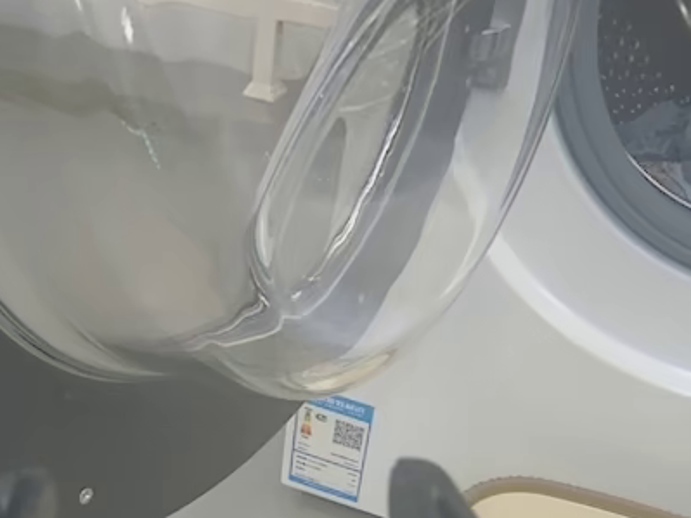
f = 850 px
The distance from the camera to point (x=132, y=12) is 9.0 inches.
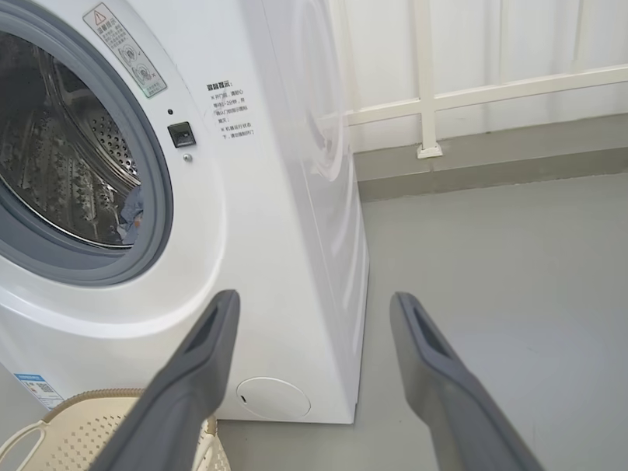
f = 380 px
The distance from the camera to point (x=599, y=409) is 19.4 inches.
